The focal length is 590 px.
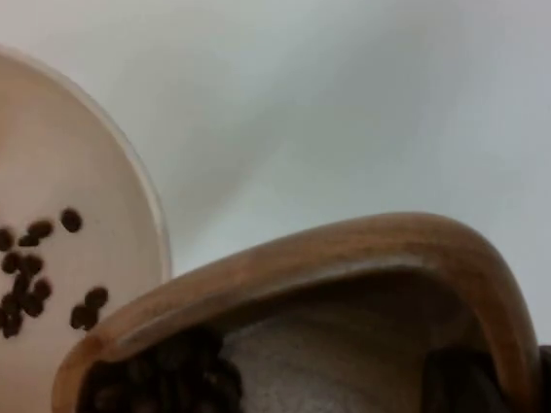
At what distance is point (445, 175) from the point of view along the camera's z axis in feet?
1.11

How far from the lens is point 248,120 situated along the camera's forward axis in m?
0.35

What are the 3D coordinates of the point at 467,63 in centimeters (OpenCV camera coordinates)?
(10.9, -8.1, 34.4)

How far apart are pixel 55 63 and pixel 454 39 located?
23.0cm

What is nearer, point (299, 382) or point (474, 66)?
point (299, 382)

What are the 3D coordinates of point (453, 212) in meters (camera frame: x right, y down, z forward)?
(0.100, 0.003, 0.338)

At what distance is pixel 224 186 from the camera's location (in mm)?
344

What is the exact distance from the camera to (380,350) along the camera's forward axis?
5.01 inches

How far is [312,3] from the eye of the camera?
1.149 ft

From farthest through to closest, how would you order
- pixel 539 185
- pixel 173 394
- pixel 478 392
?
pixel 539 185 > pixel 173 394 > pixel 478 392

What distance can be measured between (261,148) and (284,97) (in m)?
0.03

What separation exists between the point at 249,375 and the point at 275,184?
21.6 centimetres

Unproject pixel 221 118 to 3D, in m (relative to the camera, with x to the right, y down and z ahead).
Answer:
(-0.031, -0.051, 0.347)

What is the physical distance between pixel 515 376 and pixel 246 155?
256mm

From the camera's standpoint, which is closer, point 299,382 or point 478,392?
point 478,392

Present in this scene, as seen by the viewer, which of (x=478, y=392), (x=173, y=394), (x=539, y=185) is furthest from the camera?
(x=539, y=185)

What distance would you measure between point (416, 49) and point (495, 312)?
0.27 m

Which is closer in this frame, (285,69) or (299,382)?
(299,382)

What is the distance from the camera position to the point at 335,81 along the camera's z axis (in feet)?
1.14

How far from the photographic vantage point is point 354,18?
34.9 cm

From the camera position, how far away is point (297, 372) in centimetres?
13.2

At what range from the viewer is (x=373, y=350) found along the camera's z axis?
5.03 inches
